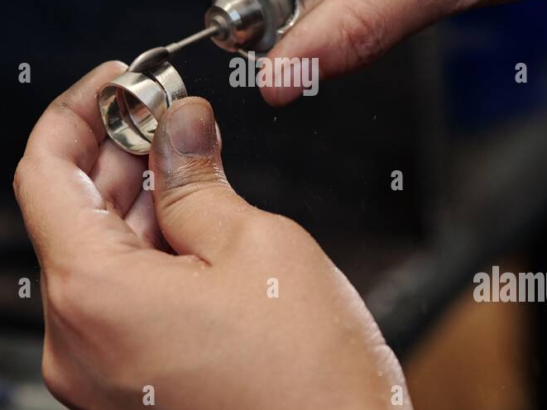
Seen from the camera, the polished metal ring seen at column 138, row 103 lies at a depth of 335 mm.
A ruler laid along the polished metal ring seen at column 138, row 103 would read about 21 mm.
